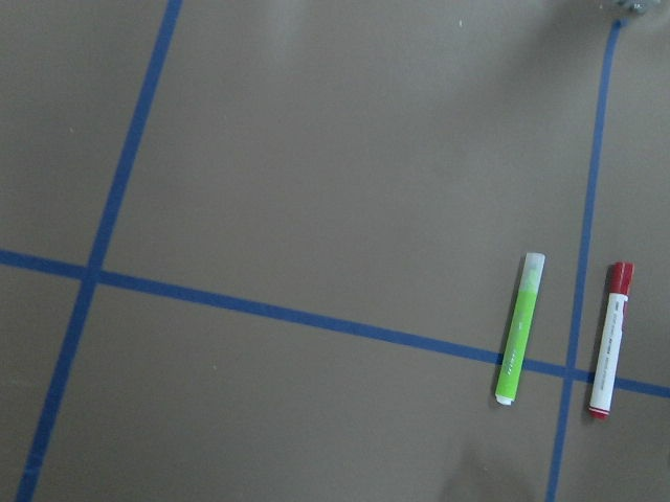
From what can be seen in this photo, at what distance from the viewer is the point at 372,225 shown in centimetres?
39.9

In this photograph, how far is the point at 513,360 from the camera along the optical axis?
16.03 inches

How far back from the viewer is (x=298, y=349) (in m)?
0.38

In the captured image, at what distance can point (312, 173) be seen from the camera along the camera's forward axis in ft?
1.28

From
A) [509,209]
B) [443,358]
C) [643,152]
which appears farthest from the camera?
[643,152]

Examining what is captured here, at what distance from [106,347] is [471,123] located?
0.35 metres

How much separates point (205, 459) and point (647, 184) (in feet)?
1.55

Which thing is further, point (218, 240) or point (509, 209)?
point (509, 209)

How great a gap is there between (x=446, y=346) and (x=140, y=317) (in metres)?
0.24

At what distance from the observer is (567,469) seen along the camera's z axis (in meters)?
0.42

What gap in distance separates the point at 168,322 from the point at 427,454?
0.23 meters

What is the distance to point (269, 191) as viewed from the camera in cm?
38.1

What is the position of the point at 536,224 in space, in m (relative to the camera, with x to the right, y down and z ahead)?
(0.182, -0.026, 0.439)

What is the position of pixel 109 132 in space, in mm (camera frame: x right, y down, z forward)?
(-165, -89, 356)

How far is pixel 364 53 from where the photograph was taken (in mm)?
414

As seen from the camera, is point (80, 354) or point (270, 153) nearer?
point (80, 354)

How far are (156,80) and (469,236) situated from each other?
0.28m

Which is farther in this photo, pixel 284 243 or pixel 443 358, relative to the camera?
pixel 443 358

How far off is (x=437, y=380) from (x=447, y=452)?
0.06m

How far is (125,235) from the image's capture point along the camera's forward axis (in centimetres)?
35.2

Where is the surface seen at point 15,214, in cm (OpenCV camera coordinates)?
(-22.1, -2.6, 33.5)

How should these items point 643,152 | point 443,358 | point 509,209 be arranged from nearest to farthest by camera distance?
point 443,358 → point 509,209 → point 643,152

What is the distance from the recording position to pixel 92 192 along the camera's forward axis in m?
0.35
